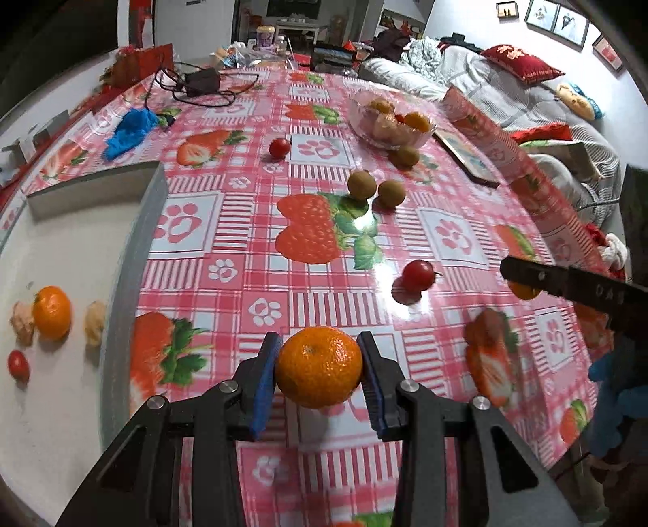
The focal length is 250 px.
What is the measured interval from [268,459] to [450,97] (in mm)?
793

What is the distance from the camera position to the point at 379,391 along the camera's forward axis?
0.253 ft

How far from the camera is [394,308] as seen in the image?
163mm

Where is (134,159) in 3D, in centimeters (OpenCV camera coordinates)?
(-21.7, -13.9, 21.1)

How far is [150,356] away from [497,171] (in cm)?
55.6

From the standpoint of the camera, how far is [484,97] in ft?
3.781

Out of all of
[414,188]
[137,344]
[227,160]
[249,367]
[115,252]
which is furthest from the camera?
[414,188]

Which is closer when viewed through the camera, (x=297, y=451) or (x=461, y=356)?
(x=297, y=451)

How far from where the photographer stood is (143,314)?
13.0 centimetres

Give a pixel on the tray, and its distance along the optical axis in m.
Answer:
(134, 259), 0.124 m

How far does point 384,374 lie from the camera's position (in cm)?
8.5

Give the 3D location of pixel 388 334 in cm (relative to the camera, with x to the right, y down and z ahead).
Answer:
(4.5, 3.7, 15.2)

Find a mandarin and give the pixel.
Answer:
(318,367)

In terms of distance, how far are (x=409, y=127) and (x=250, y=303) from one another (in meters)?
0.264

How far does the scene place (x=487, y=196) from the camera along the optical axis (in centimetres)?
28.5

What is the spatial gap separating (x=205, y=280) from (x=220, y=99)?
1.187 feet

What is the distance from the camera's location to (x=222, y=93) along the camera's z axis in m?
0.333

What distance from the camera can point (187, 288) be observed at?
5.72 inches

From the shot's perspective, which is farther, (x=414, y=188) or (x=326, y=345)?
(x=414, y=188)
